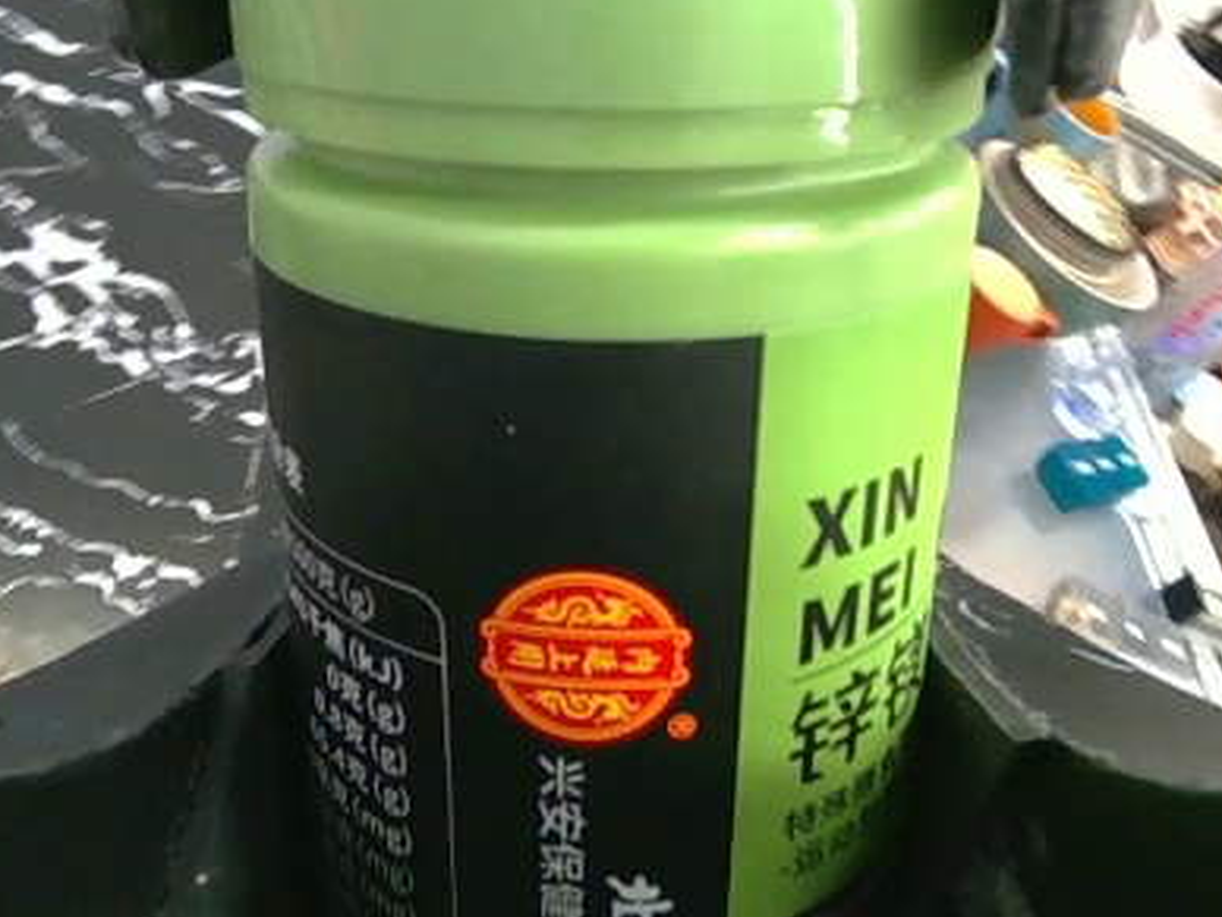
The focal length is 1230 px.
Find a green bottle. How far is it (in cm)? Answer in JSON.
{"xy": [612, 61], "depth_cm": 6.4}
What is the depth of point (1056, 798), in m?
0.07
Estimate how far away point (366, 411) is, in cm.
7.4
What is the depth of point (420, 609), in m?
0.08
